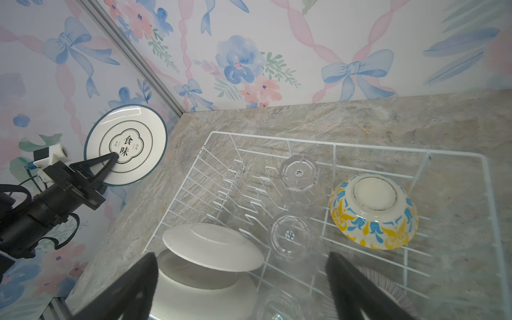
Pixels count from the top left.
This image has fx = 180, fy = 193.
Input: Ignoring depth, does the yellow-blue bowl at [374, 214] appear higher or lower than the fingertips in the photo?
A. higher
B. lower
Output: A
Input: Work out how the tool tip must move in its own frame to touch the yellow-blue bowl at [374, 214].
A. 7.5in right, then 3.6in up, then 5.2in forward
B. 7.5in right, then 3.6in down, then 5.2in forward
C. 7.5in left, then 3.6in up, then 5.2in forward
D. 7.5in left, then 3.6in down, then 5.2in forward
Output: B
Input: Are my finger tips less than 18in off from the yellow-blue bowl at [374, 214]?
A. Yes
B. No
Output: A
